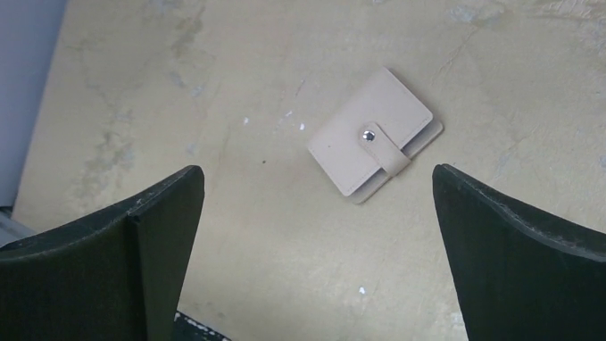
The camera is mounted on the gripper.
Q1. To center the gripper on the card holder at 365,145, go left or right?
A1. Aligning the TCP with the card holder at 365,145 requires a shift to the right.

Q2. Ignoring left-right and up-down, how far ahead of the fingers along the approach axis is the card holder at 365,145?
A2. Along the gripper's pointing direction, the card holder at 365,145 lies ahead of the fingertips by 12.6 cm.

